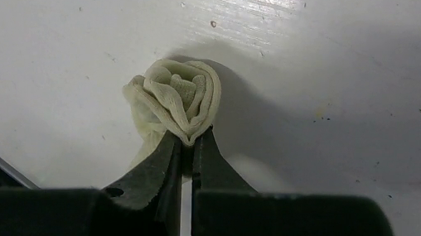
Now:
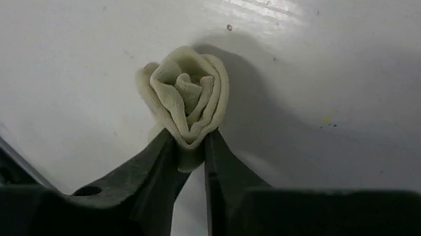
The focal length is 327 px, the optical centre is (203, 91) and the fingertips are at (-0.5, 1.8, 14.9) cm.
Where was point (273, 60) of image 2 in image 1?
[260, 56]
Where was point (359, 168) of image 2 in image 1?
[354, 160]
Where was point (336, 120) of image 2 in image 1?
[328, 114]
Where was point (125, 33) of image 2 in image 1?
[105, 34]
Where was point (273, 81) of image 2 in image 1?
[262, 77]
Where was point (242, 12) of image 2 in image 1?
[225, 7]
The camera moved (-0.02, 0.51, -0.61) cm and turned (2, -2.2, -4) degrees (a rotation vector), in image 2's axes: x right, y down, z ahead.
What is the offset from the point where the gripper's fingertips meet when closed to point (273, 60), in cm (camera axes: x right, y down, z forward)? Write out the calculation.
Same point in image 1: (260, 56)
Lens distortion: small
With the camera's turn undone = (260, 56) rotated by (-2, 2.2, 4) degrees = (275, 72)
Parallax in y = 72 − 60 = 12 px
Pixels from centre = 72 − 91 = -19 px
Depth = (focal length × move down − pixels from centre × move ahead) ÷ parallax = (327 × 0.51 − (-19) × (-0.61)) ÷ 12 = (166.77 − 11.59) ÷ 12 = 155.18 ÷ 12 = 12.9 cm
Right of the camera = (x − centre x) × depth ÷ focal length = (273 − 203) × 12.9 ÷ 327 = 2.8 cm
Down from the camera = (y − centre y) × depth ÷ focal length = (60 − 91) × 12.9 ÷ 327 = -1.2 cm
Offset = (right, down, depth) − fingertips = (2.8, -1.2, 12.9) − (-0.5, 1.8, 14.9) = (3.3, -3.0, -2.0) cm
Would the fingertips close on that exact spot? no
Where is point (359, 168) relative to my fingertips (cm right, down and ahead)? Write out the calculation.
Same point in image 1: (354, 160)
Lens distortion: small
With the camera's turn undone = (354, 160) rotated by (-2, 2.2, 4) degrees = (365, 185)
Parallax in y = 185 − 168 = 17 px
Pixels from centre = 185 − 91 = 94 px
Depth = (focal length × move down − pixels from centre × move ahead) ÷ parallax = (327 × 0.51 − 94 × (-0.61)) ÷ 17 = (166.77 − (-57.34)) ÷ 17 = 224.11 ÷ 17 = 13.2 cm
Right of the camera = (x − centre x) × depth ÷ focal length = (359 − 203) × 13.2 ÷ 327 = 6.3 cm
Down from the camera = (y − centre y) × depth ÷ focal length = (168 − 91) × 13.2 ÷ 327 = 3.1 cm
Offset = (right, down, depth) − fingertips = (6.3, 3.1, 13.2) − (-0.5, 1.8, 14.9) = (6.8, 1.3, -1.7) cm
Would the fingertips close on that exact spot? no
